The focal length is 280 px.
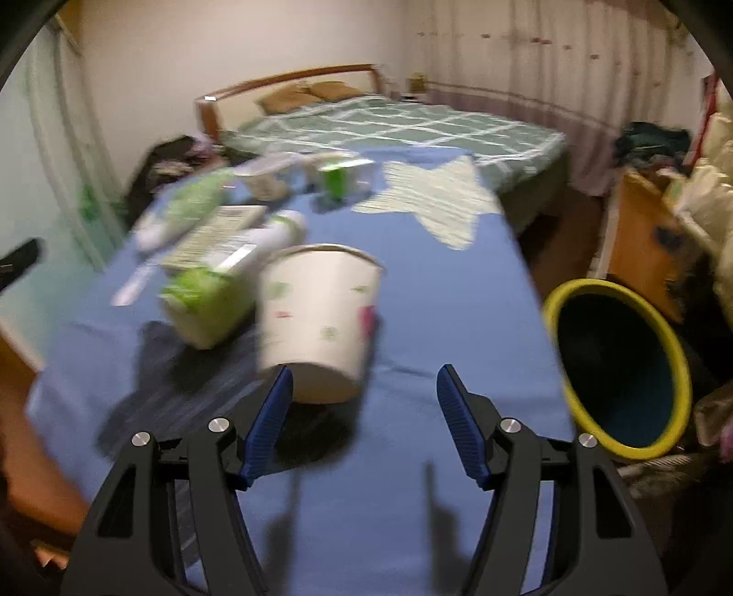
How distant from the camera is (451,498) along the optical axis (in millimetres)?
118

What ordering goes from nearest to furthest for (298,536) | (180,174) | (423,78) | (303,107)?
(298,536), (180,174), (303,107), (423,78)

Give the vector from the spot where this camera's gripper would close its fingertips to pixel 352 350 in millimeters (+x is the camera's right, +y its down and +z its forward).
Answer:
(-7, -10, 16)

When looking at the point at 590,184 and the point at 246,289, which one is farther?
the point at 590,184

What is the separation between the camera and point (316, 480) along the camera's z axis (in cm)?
13.2

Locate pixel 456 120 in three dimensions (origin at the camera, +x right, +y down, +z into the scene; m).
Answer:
(0.625, -1.202, 1.533)

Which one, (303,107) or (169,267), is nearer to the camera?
(169,267)

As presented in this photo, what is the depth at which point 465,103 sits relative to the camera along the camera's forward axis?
247.2 cm

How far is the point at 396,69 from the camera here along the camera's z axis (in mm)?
2557

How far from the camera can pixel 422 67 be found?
2488 mm

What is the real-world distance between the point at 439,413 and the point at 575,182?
9.929 feet

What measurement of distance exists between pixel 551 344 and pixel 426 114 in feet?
6.641

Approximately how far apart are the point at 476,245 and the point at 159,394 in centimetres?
31.9

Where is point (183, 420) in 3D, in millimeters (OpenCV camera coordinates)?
(-129, 86, 159)

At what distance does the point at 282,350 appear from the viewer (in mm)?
133

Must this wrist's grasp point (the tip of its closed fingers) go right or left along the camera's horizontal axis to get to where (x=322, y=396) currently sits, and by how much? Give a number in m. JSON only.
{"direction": "left", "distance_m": 0.024}

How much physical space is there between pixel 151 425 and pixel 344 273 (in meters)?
0.187

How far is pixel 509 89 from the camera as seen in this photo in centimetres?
199.8

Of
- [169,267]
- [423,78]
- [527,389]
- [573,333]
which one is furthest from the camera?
[423,78]

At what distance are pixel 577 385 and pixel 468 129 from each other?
1.569m

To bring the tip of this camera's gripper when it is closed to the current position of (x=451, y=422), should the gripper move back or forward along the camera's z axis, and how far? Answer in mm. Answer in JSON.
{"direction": "back", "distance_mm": 36}

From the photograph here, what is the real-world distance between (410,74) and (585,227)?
2741 mm

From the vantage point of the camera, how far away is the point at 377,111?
1850mm

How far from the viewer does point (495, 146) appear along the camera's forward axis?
3.513 ft

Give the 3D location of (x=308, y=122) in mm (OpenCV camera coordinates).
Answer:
(-402, -1299, 1737)

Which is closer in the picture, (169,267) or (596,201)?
(169,267)

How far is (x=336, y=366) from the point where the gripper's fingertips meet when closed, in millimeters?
16
